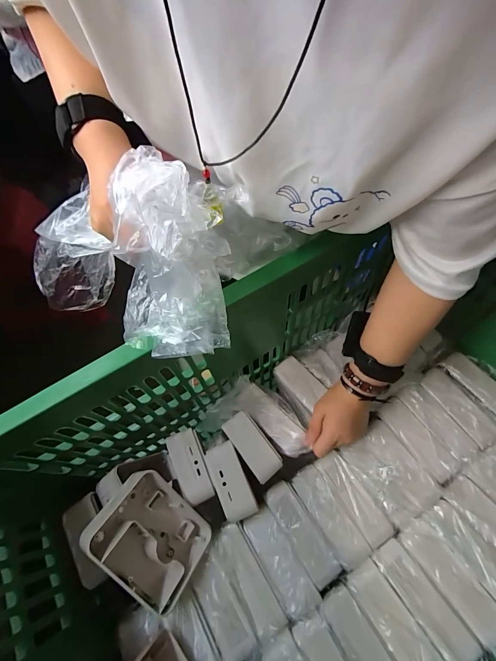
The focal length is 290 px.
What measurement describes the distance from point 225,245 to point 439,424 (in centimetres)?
41.9

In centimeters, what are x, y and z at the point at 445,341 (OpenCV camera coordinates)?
(31.9, 1.7, 47.5)

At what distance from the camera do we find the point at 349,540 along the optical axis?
387 millimetres

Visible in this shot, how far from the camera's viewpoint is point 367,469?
419mm

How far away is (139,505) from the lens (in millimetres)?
371

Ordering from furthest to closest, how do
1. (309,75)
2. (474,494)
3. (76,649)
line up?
1. (474,494)
2. (76,649)
3. (309,75)

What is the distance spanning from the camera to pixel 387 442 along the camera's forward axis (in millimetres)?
432

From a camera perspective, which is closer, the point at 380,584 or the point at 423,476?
the point at 380,584

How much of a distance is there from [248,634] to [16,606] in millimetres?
246

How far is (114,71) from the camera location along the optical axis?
0.683 ft

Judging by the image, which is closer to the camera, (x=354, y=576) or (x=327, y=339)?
(x=354, y=576)

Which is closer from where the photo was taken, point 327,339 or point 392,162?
point 392,162

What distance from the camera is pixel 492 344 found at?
16.89 inches

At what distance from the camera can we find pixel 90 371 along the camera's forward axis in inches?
10.74

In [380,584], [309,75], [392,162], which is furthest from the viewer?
[380,584]

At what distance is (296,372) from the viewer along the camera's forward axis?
483mm

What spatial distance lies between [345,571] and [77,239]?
1.667ft

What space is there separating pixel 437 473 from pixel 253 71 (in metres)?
0.50

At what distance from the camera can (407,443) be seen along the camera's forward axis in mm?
434

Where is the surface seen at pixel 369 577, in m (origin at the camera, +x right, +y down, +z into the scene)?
(0.150, 0.304, 0.362)

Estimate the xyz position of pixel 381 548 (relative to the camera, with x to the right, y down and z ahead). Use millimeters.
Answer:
(174, 283, 383)

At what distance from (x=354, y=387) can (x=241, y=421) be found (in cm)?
16.2

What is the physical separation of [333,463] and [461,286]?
288mm
